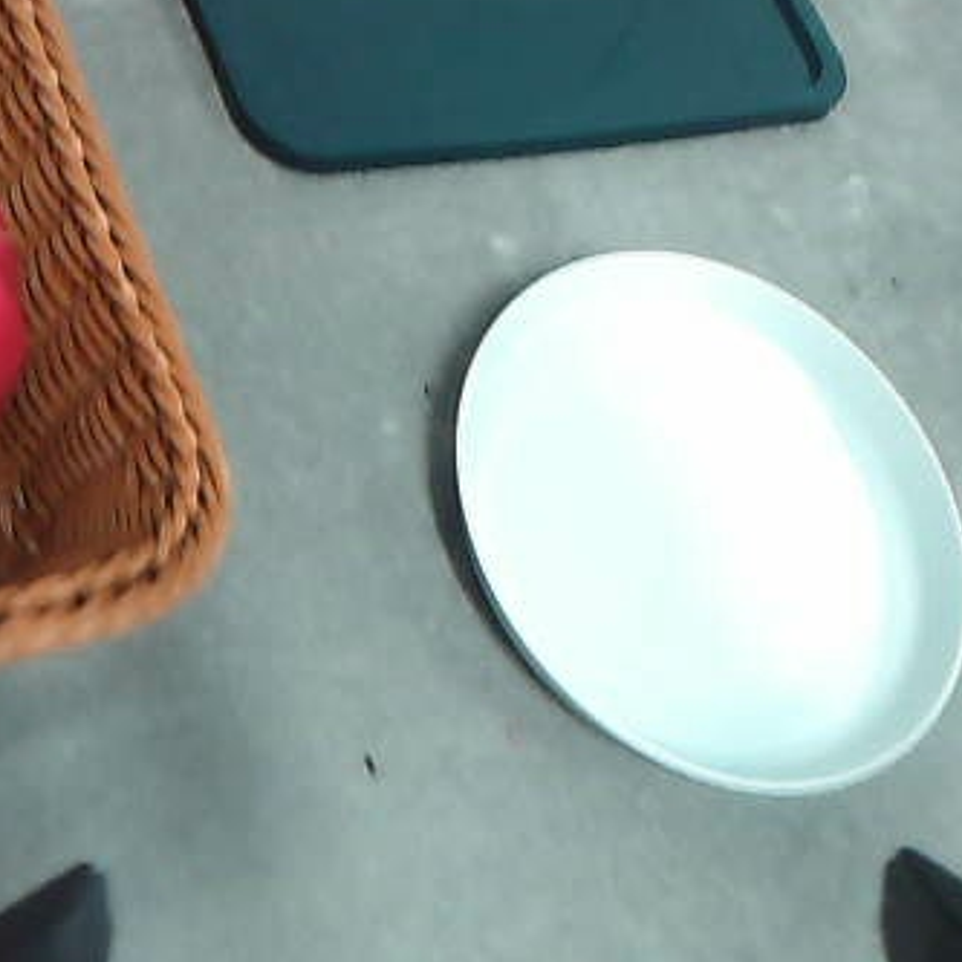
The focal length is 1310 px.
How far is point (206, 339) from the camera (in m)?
0.385
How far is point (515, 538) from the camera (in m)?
0.396
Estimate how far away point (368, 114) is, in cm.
43.6
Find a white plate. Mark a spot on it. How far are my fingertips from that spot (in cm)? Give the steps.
Where the fingertips would meet: at (511, 894), depth: about 12.3 cm
White plate: at (715, 521), depth: about 43.1 cm
Ahead = object depth - fingertip depth = 43.1 - 12.3 = 30.8 cm
Right of the fingertips: about 6.9 cm
Down from the fingertips: about -4.9 cm
Distance = sqrt(ahead^2 + right^2 + down^2) = sqrt(30.8^2 + 6.9^2 + (-4.9)^2) = 31.9 cm
